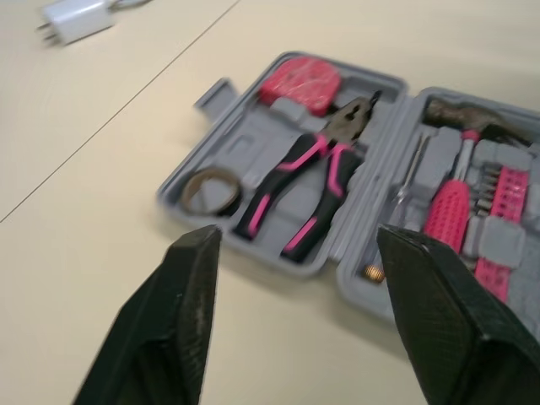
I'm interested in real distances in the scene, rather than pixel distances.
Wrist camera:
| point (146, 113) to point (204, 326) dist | 25.5 cm |
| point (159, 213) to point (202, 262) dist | 15.9 cm |
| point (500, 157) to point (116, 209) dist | 26.6 cm |
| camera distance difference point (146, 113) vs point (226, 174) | 5.6 cm |
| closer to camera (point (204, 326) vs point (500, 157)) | point (204, 326) |
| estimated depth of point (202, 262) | 7.8 cm |
